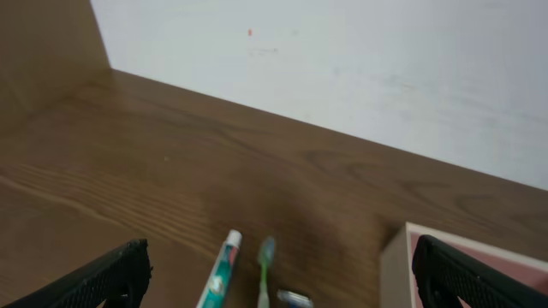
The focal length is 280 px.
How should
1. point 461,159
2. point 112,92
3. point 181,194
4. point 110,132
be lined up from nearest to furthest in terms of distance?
point 181,194 < point 110,132 < point 461,159 < point 112,92

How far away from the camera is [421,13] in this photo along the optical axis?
16.80 inches

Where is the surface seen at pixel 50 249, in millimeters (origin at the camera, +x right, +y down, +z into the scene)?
(-297, 125, 362)

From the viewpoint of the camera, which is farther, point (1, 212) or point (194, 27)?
point (194, 27)

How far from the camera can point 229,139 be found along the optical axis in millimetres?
550

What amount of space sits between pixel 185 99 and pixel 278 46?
0.806 ft

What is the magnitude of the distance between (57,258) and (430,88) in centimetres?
63.0

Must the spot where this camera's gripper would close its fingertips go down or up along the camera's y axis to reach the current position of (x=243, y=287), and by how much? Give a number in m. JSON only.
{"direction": "down", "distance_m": 0.138}

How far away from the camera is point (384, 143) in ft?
1.967

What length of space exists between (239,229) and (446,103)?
1.415 ft

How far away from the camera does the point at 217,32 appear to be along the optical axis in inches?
21.29

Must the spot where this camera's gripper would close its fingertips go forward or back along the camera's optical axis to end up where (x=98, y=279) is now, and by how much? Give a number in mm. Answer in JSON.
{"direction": "back", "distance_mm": 26}

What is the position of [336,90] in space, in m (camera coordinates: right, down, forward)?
(0.119, -0.128, 0.551)

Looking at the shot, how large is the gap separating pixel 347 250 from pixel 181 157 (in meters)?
0.321

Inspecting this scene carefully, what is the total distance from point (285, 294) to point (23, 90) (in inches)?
22.68

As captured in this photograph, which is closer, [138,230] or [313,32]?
[138,230]

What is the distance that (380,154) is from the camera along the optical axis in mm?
578

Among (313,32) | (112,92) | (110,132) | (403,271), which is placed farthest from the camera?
(112,92)

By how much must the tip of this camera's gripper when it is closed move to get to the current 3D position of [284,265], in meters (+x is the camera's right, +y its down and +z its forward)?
(0.013, 0.121, 0.290)

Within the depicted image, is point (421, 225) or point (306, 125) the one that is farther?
point (306, 125)

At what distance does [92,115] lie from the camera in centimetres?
55.1

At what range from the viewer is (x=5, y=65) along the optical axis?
1.527 ft

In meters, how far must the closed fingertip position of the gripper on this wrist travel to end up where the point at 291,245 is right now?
0.330

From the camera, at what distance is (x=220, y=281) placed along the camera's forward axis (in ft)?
1.122

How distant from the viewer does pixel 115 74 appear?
66.2 centimetres

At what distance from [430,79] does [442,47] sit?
0.185 ft

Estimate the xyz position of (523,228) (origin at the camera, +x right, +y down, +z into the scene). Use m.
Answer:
(0.438, 0.130, 0.487)
